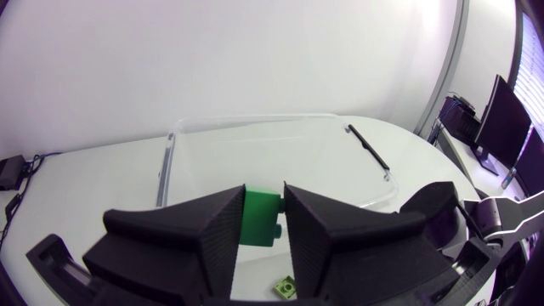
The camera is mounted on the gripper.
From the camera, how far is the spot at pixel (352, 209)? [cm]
about 5.7cm
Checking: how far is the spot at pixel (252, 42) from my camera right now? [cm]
about 44.6cm
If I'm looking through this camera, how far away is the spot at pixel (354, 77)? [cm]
about 65.3cm
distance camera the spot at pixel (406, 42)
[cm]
about 63.3cm
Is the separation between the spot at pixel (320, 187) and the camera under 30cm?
no
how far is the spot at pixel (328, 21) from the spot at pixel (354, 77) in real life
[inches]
about 10.3in
